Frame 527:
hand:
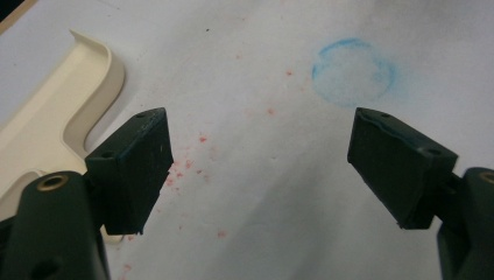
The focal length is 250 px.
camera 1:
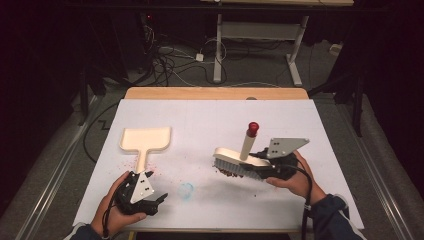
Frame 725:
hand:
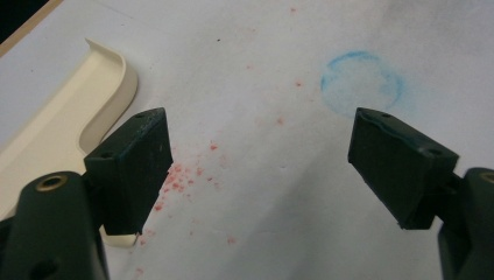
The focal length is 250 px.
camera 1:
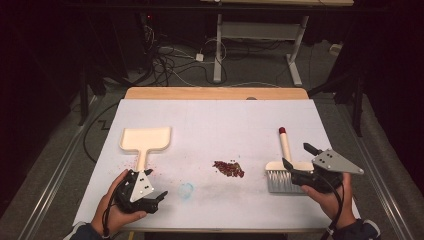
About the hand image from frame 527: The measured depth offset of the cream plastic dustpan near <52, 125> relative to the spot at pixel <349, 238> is 9.2 centimetres.
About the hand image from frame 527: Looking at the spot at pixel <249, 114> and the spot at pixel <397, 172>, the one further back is the spot at pixel <249, 114>.
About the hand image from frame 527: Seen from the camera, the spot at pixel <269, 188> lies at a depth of 13.5 centimetres.
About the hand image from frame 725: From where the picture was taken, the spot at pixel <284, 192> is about 13.9 centimetres away.
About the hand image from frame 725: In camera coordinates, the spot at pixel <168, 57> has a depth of 21.8 centimetres.
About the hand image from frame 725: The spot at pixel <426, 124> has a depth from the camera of 13.2 centimetres.
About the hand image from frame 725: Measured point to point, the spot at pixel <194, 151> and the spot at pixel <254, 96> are 5.5 centimetres apart.
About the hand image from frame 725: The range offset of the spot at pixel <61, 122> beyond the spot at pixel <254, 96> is 4.9 centimetres.
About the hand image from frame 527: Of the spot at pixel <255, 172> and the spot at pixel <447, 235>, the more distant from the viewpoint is the spot at pixel <255, 172>.
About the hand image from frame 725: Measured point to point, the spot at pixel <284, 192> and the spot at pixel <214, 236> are 4.6 centimetres apart.
